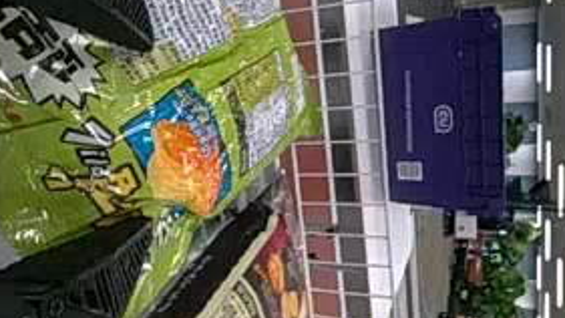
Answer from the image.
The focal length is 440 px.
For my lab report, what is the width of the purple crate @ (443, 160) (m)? 0.299 m
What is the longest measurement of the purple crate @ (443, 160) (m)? Maybe 0.499 m.
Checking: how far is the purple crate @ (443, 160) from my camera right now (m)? Roughly 1.169 m.
